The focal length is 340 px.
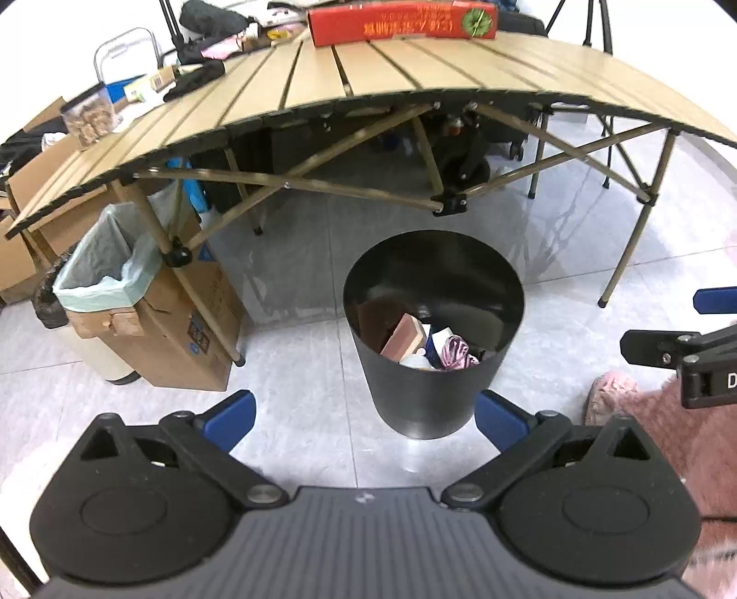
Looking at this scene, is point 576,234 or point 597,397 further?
point 576,234

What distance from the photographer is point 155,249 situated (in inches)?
16.98

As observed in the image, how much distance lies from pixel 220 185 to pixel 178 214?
563 millimetres

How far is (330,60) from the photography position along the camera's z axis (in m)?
0.375

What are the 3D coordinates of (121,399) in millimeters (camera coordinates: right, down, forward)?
(-588, 217, 651)

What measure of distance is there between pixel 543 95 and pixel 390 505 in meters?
0.339

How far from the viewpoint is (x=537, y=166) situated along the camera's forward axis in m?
0.403

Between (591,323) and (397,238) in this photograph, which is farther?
(591,323)

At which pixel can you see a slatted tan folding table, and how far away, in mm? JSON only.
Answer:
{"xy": [414, 74], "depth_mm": 282}

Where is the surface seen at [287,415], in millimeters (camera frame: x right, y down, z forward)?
(-147, 199, 610)

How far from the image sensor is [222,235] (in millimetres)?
975

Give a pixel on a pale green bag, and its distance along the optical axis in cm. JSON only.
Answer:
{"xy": [96, 272], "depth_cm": 50.0}

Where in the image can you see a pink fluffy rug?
[645,414]

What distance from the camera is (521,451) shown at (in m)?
0.071

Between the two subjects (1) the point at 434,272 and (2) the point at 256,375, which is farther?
(2) the point at 256,375

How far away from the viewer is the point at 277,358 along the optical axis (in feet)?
2.259

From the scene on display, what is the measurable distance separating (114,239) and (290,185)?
0.454 m

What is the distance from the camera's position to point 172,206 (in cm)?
47.4

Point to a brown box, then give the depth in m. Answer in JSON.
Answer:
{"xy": [403, 336], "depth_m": 0.581}

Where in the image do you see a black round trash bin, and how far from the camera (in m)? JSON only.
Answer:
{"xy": [428, 406], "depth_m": 0.416}

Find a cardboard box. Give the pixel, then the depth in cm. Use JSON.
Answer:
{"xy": [184, 332], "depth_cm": 51.9}

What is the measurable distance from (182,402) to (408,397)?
511 mm

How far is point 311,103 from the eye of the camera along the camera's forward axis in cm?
24.9
